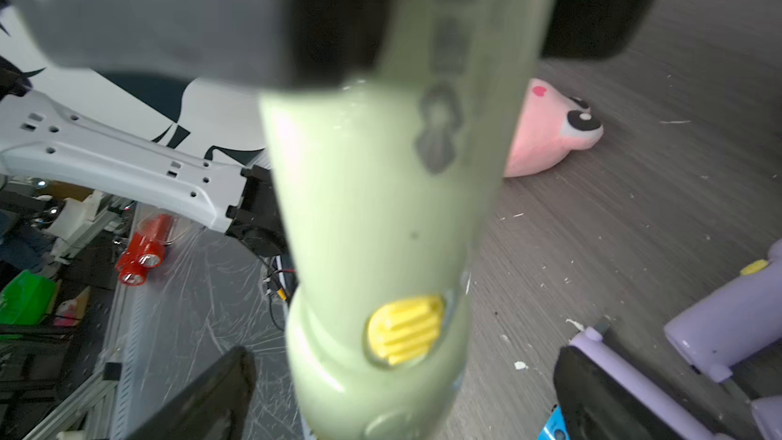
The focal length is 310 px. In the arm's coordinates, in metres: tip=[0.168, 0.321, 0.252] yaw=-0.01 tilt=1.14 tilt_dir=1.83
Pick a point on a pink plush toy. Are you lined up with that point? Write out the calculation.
Pink plush toy: at (558, 126)
Where the gripper would land if lowered vertically: (412, 359)
Offset right in the picture ≈ 0.066 m
Offset up in the picture ≈ 0.192 m
Picture right, in the arm's axes = (cos(yaw), sin(yaw)) = (cos(-0.01), sin(-0.01)) = (1.000, -0.010)
Picture up, in the arm's axes = (-sin(yaw), cos(yaw)) = (0.010, 1.000)
Move = offset right × picture right + offset up × picture up = 0.066 × (1.000, -0.010) + 0.192 × (0.010, 1.000) = (0.068, 0.191) m
New position = tip + move = (0.168, 0.321) + (0.068, 0.191) = (0.236, 0.512) m
Distance to move = √(0.068² + 0.191²) = 0.203 m
Lined up (within 0.02 m)? 0.203 ≥ 0.02, so no
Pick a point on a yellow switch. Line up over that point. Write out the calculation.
Yellow switch: at (757, 266)
Where the gripper would land if lowered vertically: (412, 359)
Offset right in the picture ≈ 0.157 m
Offset up in the picture ≈ 0.067 m
Picture right, in the arm's axes = (cos(yaw), sin(yaw)) = (cos(-0.01), sin(-0.01)) = (1.000, -0.010)
Picture up, in the arm's axes = (-sin(yaw), cos(yaw)) = (0.010, 1.000)
Move = offset right × picture right + offset up × picture up = 0.157 × (1.000, -0.010) + 0.067 × (0.010, 1.000) = (0.158, 0.065) m
New position = tip + move = (0.168, 0.321) + (0.158, 0.065) = (0.326, 0.386) m
Distance to move = √(0.158² + 0.065²) = 0.171 m
Lined up already (within 0.02 m)? 0.171 ≥ 0.02, so no
